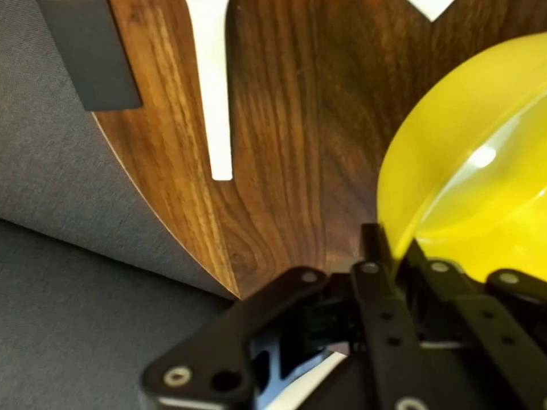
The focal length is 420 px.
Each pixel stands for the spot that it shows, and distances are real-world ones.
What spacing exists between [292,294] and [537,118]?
16.5 centimetres

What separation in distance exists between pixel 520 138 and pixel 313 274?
152 mm

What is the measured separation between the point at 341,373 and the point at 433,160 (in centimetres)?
7.3

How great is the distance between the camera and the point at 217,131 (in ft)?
0.686

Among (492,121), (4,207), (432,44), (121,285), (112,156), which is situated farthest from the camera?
(121,285)

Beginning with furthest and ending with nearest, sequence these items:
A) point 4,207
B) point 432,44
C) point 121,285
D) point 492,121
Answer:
point 121,285, point 4,207, point 432,44, point 492,121

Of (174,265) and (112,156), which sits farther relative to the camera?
(174,265)

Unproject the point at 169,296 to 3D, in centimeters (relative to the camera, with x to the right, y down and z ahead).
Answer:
(-31.1, 27.6, 128.6)

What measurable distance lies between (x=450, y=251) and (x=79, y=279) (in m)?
1.142

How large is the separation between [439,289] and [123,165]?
6.95 inches

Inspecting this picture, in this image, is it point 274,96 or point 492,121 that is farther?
point 274,96

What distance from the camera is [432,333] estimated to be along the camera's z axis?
0.115 m

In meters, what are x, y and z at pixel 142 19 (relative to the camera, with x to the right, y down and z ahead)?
(-0.054, -0.077, 0.178)

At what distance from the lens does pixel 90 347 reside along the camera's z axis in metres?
1.134

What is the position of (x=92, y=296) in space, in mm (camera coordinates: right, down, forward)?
(-486, 249, 1170)

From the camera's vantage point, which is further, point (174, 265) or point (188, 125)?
point (174, 265)

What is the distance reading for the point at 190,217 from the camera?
0.840 feet

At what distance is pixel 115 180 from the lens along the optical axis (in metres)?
1.044

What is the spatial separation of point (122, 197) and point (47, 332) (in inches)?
15.24

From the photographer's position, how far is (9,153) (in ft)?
3.271

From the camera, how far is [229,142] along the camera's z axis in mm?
219

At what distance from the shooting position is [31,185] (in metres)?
1.057

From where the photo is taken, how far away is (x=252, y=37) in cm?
18.3
